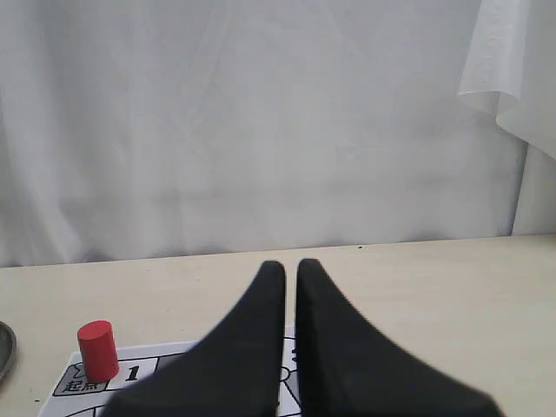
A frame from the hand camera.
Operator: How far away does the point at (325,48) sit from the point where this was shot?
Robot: 25.0 inches
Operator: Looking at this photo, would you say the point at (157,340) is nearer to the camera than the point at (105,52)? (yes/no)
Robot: Yes
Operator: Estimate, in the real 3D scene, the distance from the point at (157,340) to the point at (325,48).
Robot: 18.1 inches
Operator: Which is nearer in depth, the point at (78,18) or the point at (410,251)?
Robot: The point at (78,18)
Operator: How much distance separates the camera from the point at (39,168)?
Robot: 26.9 inches
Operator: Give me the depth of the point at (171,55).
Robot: 24.8 inches
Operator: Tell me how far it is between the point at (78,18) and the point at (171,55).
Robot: 5.3 inches
